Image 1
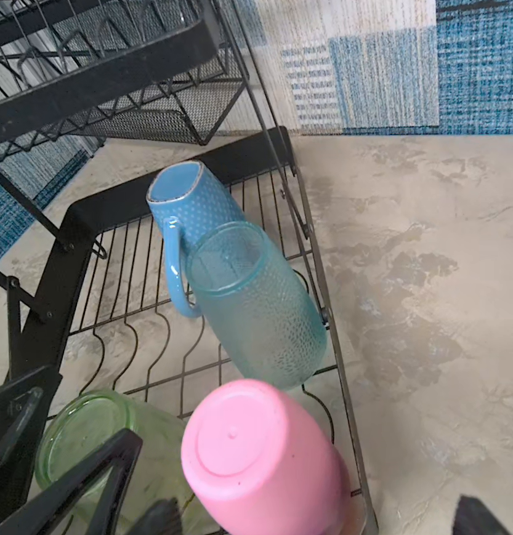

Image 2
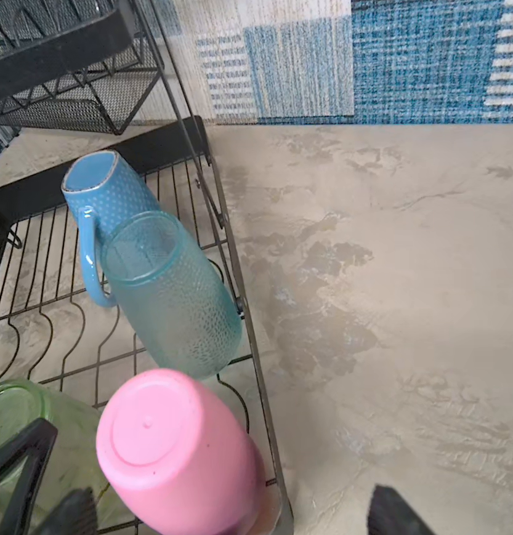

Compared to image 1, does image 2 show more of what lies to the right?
yes
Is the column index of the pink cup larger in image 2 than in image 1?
no
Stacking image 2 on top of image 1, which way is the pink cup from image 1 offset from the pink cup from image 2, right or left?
right
